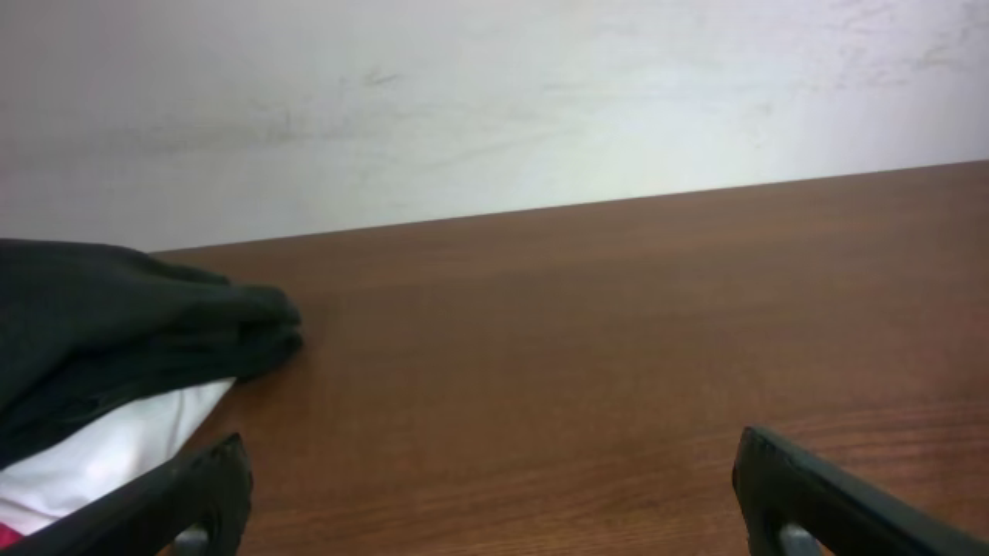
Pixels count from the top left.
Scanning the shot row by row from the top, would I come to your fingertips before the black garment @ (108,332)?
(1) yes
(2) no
(2) no
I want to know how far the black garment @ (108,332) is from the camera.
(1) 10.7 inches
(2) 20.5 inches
(1) 10.7 inches
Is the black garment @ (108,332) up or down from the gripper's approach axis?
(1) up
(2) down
(2) down
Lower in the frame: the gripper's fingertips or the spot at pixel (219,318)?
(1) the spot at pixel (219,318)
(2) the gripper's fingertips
(2) the gripper's fingertips
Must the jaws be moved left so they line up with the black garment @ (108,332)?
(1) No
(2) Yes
(2) Yes
